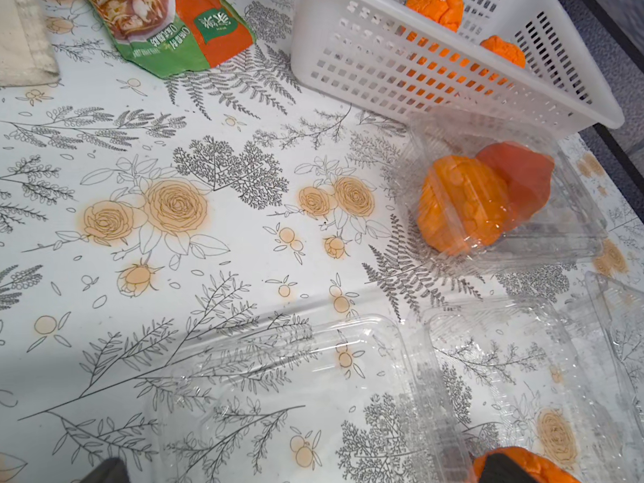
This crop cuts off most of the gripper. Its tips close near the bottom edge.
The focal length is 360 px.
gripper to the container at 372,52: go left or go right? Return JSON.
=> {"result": "right"}
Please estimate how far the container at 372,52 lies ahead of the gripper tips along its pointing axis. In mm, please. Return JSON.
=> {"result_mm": 282}
